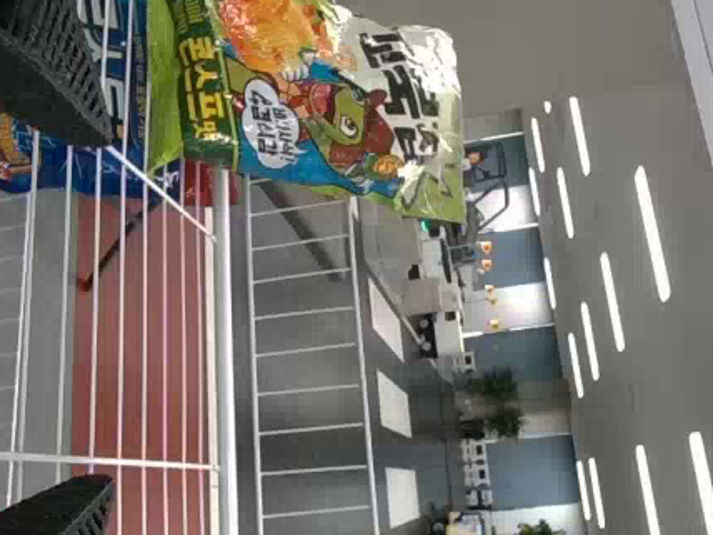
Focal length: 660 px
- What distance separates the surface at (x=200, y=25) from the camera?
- I'd say 40.8 cm.
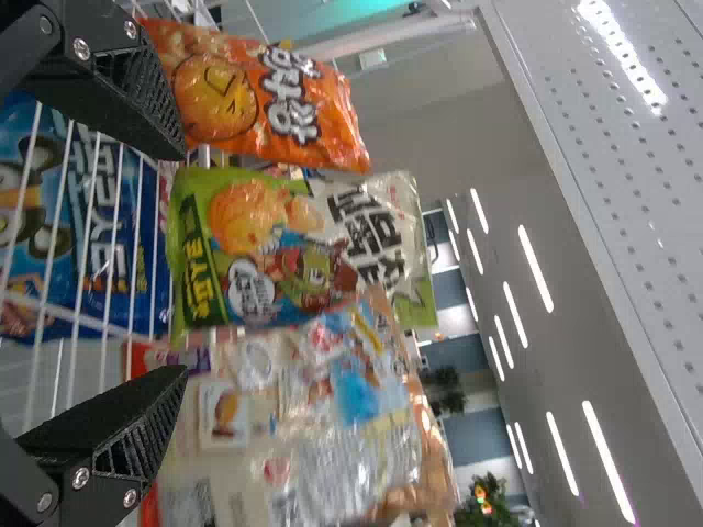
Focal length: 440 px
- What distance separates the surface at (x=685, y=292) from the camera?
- I'd say 32.6 cm.
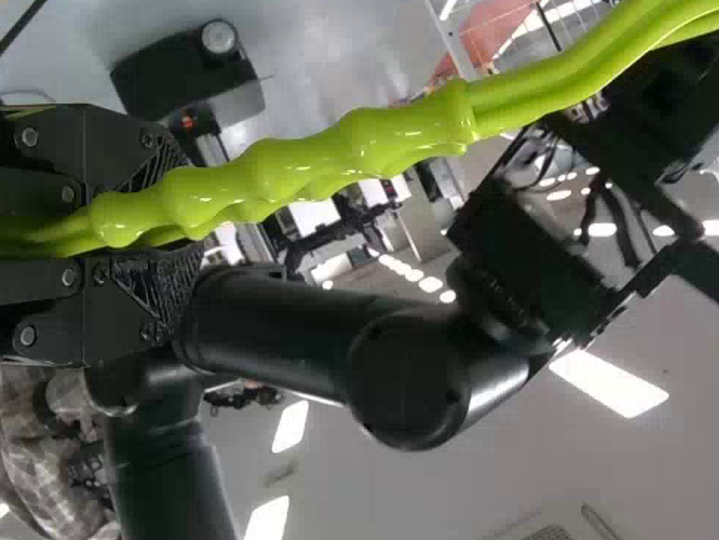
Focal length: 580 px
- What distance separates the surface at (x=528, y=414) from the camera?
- I'd say 332.9 cm.
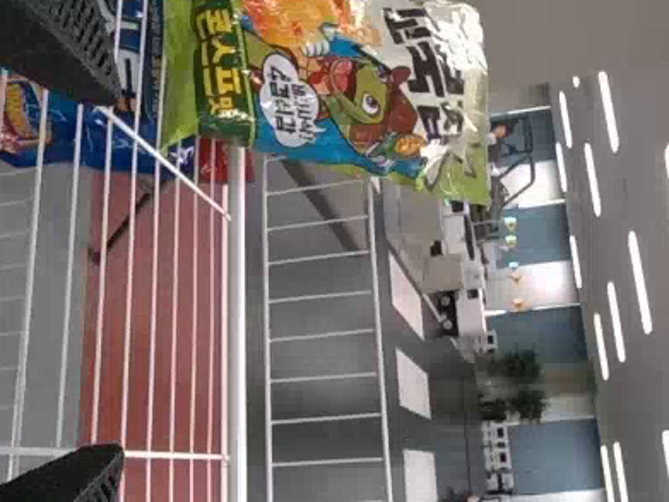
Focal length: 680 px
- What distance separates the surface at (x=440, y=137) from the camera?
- I'd say 43.5 cm.
